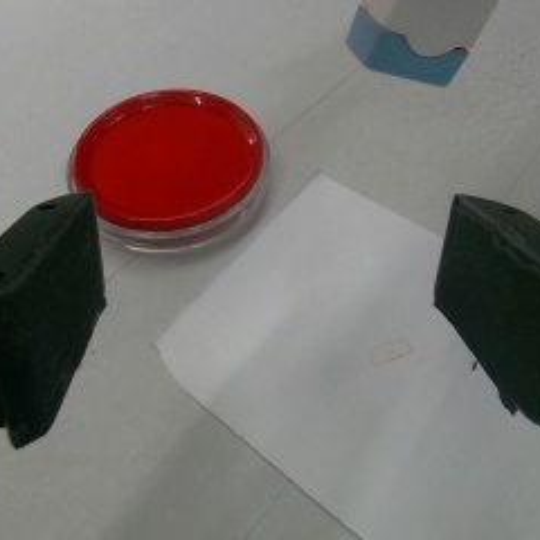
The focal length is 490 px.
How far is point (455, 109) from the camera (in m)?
0.224
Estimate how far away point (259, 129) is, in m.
0.199
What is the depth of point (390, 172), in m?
0.203
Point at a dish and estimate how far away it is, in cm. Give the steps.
Pixel: (167, 167)
Edge pixels: (68, 169), (264, 169)
Apparent size = 264 − 68 = 196 px
True size ≈ 7.5 cm
Distance from the camera = focal length × true size ÷ apparent size = 490 × 7.5 ÷ 196 = 18.8 cm
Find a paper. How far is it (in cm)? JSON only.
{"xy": [390, 372], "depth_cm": 15.5}
